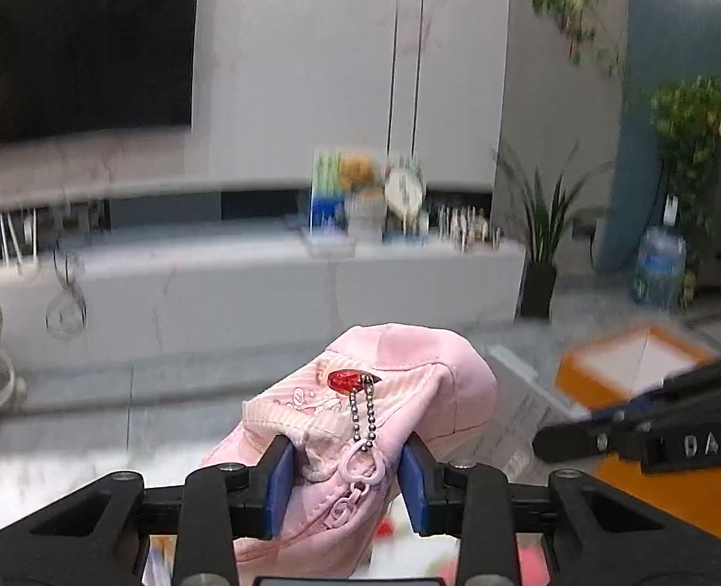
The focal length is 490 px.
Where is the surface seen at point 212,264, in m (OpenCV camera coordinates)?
(-0.437, -0.088, 1.393)

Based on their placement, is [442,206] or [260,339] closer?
[260,339]

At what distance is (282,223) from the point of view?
5.651ft

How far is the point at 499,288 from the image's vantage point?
1.81m

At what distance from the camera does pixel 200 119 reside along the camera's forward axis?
1464 millimetres

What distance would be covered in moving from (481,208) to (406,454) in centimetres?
196.3

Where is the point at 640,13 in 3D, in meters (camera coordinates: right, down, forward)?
(1.461, -1.494, 1.917)

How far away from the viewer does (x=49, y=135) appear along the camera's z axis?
1211 millimetres

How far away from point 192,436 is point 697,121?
271.6 cm

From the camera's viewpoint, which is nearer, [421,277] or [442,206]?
[421,277]

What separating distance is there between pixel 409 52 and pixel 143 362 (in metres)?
1.42

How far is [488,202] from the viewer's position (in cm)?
198.4

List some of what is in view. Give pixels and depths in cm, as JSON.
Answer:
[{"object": "pink hat", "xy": [379, 408], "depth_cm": 13.7}, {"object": "red charm", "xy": [347, 380], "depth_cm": 15.0}]

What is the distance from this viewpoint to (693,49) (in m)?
2.14

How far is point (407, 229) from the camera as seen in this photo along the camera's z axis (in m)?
1.72

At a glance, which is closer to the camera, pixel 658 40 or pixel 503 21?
pixel 503 21

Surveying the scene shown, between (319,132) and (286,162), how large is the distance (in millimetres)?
155

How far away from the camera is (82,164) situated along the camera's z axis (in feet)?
4.47
